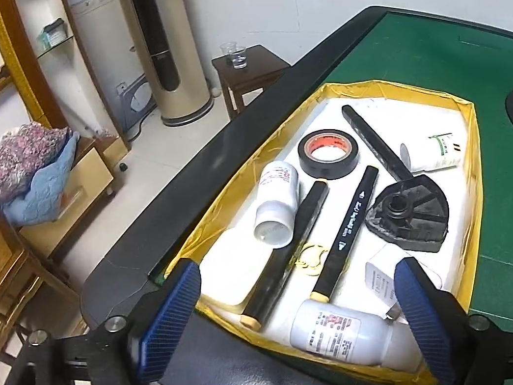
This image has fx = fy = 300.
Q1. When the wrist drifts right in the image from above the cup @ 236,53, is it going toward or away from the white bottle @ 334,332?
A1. toward

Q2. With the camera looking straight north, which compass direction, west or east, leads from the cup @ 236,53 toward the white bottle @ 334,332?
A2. east

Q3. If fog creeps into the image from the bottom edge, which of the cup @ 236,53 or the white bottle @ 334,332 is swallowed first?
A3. the white bottle

